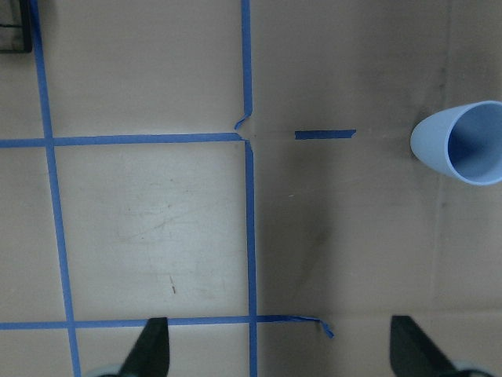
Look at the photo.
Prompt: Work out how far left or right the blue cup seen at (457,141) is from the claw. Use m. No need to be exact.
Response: Right: 0.23 m

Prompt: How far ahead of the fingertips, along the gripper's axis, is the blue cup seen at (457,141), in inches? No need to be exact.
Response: 11 in

